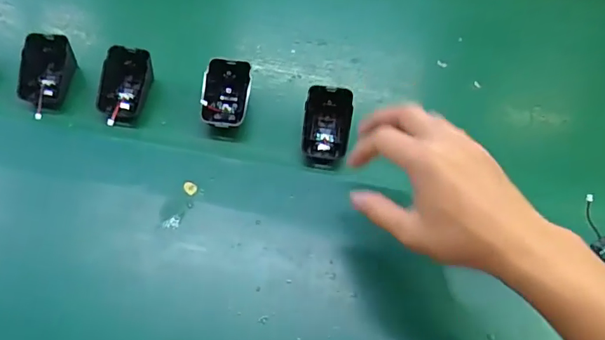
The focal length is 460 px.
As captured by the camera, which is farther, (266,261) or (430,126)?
(266,261)

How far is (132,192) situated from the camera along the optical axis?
0.418 meters

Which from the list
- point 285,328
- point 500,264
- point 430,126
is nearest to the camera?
point 500,264

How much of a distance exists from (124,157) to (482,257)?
32.5 centimetres

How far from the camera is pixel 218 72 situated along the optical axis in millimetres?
465

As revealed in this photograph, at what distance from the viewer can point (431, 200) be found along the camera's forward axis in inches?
11.31

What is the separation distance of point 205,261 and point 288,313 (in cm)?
8.2

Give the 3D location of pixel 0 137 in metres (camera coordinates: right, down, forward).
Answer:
(-0.296, -0.032, 0.452)

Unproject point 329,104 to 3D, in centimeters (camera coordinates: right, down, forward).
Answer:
(2.6, -6.4, 44.7)

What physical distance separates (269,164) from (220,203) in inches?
2.58

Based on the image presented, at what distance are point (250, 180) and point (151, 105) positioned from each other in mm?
138

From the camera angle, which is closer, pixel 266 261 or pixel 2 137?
pixel 266 261

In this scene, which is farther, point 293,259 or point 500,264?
point 293,259

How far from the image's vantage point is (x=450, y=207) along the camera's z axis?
27.9 centimetres

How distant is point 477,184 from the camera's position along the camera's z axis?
0.278 metres

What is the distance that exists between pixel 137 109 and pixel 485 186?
33.6cm

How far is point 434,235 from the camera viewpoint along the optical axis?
0.289 metres

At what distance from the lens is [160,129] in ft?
1.505

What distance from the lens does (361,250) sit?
15.68 inches

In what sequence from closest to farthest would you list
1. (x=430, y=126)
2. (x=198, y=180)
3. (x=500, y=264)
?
(x=500, y=264), (x=430, y=126), (x=198, y=180)

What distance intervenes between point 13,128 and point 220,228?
0.790 feet

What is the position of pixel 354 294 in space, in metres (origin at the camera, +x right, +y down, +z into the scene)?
(0.043, 0.102, 0.377)

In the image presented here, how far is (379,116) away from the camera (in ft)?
1.173
